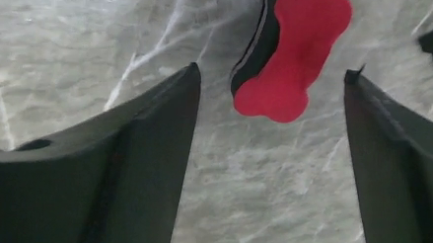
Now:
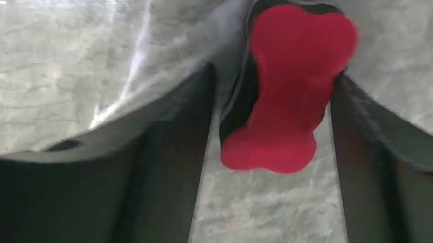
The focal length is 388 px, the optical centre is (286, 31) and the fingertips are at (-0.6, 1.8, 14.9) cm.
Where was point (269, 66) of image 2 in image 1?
[286, 28]
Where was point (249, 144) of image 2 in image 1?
[258, 93]
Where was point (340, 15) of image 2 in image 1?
out of view
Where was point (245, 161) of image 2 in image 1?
[252, 107]
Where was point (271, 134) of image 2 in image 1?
[277, 84]
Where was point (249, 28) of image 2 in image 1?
out of view
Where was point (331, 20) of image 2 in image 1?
out of view
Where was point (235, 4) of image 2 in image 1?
out of view
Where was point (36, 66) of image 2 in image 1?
[92, 14]
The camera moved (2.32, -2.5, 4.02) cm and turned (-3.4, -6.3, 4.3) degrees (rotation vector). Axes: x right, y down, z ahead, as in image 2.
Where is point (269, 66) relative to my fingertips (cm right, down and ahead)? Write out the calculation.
Same point in image 1: (286, 28)
Lens distortion: small
Without the rotation = (286, 28) rotated by (3.4, 6.3, -4.3) degrees = (328, 3)
Shift in y = 3 − 66 = -63 px
Pixels from centre = 3 − 31 = -28 px
Depth = (focal length × move down − pixels from centre × move ahead) / shift = (388 × (-2.5) − (-28) × 4.02) / (-63) = (-970 − (-112.56)) / (-63) = -857.44 / (-63) = 13.6 cm
Right of the camera = (x − centre x) × depth / focal length = (269 − 286) × 13.6 / 388 = -0.6 cm
Down from the camera = (y − centre y) × depth / focal length = (66 − 31) × 13.6 / 388 = 1.2 cm
From the fingertips = (right, down, depth) − fingertips = (-0.6, 1.2, 13.6) − (-0.6, 1.8, 14.9) = (0.0, -0.6, -1.3) cm
Between the fingers? maybe
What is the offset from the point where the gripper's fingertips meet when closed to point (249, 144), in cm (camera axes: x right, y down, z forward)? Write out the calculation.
Same point in image 1: (258, 93)
Lens distortion: small
Without the rotation = (258, 93) rotated by (3.4, 6.3, -4.3) degrees = (305, 70)
Shift in y = 70 − 144 = -74 px
Pixels from centre = 70 − 31 = 39 px
Depth = (focal length × move down − pixels from centre × move ahead) / shift = (388 × (-2.5) − 39 × 4.02) / (-74) = (-970 − 156.78) / (-74) = -1126.78 / (-74) = 15.2 cm
Right of the camera = (x − centre x) × depth / focal length = (249 − 286) × 15.2 / 388 = -1.4 cm
Down from the camera = (y − centre y) × depth / focal length = (144 − 31) × 15.2 / 388 = 4.4 cm
From the fingertips = (right, down, depth) − fingertips = (-1.4, 4.4, 15.2) − (-0.6, 1.8, 14.9) = (-0.8, 2.6, 0.3) cm
Between the fingers? no
